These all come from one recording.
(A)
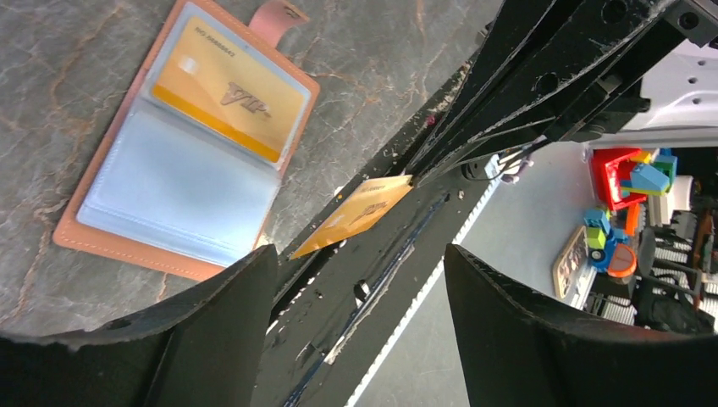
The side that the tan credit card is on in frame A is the left.
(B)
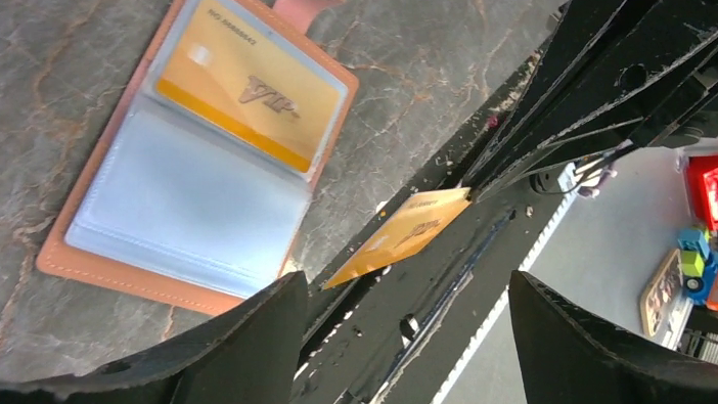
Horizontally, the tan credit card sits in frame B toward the left.
